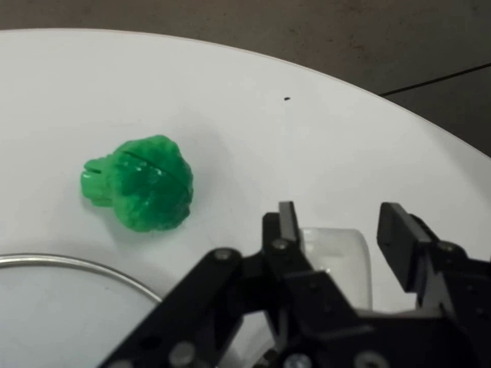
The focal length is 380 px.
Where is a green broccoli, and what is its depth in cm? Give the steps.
Position in the image: (146, 184)
Opposite edges: (118, 146), (161, 231)
Size in pixels = sqrt((161 - 118)^2 + (231 - 146)^2) = 95 px
Physical size: about 5.1 cm
Distance = focal length * physical size / size in pixels = 380 * 5.1 / 95 = 20.4 cm
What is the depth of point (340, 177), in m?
0.252
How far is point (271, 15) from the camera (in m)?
1.079
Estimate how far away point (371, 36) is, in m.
1.078
